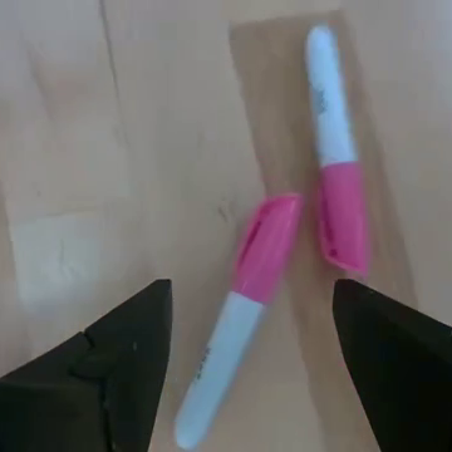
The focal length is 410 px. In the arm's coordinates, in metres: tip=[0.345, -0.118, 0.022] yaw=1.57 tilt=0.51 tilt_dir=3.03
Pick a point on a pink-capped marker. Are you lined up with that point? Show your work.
Pink-capped marker: pixel (265, 246)
Where the gripper would land: (246, 299)
Error right in the image ≈ 0.006 m
Error up in the image ≈ 0.017 m
Image right, in the arm's axes = (cos(yaw), sin(yaw)) = (cos(1.57), sin(1.57)) = (0.001, 1.000)
Image up, in the arm's axes = (-sin(yaw), cos(yaw)) = (-1.000, 0.001)
Move = error right * image right + error up * image up = 0.006 * (0.001, 1.000) + 0.017 * (-1.000, 0.001) = (-0.017, 0.006) m
Goal = tip + move = (0.345, -0.118) + (-0.017, 0.006) = (0.328, -0.112) m
Length of the move = sqrt((-0.017)^2 + 0.006^2) = 0.018 m
Lined up (within 0.02 m)? 0.018 < 0.02, so yes
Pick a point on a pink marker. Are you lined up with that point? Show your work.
Pink marker: pixel (344, 225)
Where the gripper would land: (246, 299)
Error right in the image ≈ 0.033 m
Error up in the image ≈ 0.025 m
Image right, in the arm's axes = (cos(yaw), sin(yaw)) = (cos(1.57), sin(1.57)) = (0.001, 1.000)
Image up, in the arm's axes = (-sin(yaw), cos(yaw)) = (-1.000, 0.001)
Move = error right * image right + error up * image up = 0.033 * (0.001, 1.000) + 0.025 * (-1.000, 0.001) = (-0.025, 0.033) m
Goal = tip + move = (0.345, -0.118) + (-0.025, 0.033) = (0.320, -0.085) m
Length of the move = sqrt((-0.025)^2 + 0.033^2) = 0.041 m
Lined up (within 0.02 m)? 0.041 >= 0.02, so no
